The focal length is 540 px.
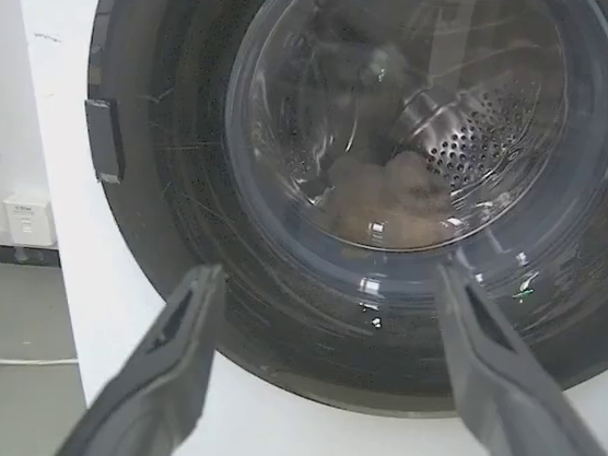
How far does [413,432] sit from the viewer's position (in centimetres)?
53.6

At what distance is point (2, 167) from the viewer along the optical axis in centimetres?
109.2

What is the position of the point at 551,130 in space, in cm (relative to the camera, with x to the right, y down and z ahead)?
(20.2, -7.9, 42.5)

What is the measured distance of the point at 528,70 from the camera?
40.7 cm

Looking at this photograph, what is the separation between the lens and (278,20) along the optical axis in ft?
1.320

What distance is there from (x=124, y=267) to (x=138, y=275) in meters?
0.014

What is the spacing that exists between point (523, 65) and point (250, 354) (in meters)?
0.326

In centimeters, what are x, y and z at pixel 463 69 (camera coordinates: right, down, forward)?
(12.5, -12.4, 41.7)

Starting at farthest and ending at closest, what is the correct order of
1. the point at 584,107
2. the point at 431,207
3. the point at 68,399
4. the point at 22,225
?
the point at 22,225 → the point at 68,399 → the point at 431,207 → the point at 584,107

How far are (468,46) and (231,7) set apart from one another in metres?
0.179

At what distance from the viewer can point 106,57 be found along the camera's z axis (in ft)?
1.269

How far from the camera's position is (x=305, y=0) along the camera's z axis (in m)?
0.394

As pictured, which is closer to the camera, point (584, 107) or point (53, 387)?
point (584, 107)

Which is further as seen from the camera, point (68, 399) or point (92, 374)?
point (68, 399)

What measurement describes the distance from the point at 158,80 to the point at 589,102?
32.8cm

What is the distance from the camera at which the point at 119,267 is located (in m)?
0.488

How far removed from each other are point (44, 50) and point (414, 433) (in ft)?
1.573

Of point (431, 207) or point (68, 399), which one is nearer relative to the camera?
point (431, 207)

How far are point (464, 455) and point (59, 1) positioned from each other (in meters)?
0.550

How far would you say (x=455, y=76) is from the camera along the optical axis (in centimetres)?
42.0

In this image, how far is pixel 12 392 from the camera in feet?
2.689

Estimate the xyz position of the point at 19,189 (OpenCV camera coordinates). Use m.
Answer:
(-0.571, -0.075, 1.109)

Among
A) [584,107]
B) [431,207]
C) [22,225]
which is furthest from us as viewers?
[22,225]
